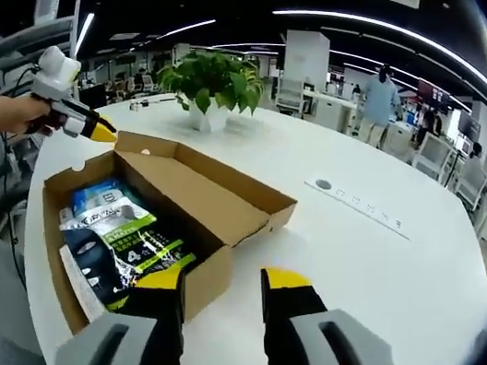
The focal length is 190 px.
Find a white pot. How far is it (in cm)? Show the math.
Pixel: (214, 121)
Endpoints: (190, 117), (228, 113)
Span in the image = sqrt((228 - 190)^2 + (117 - 113)^2) = 38 px
Physical span: about 13.8 cm
Distance from the camera = focal length * physical span / span in the image = 190 * 13.8 / 38 = 69.0 cm
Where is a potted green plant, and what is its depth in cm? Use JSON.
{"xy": [214, 82], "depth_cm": 54.7}
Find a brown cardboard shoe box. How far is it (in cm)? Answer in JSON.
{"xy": [216, 204], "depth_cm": 25.7}
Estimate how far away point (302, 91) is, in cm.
278.8
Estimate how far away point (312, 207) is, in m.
0.341
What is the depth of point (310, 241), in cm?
27.2
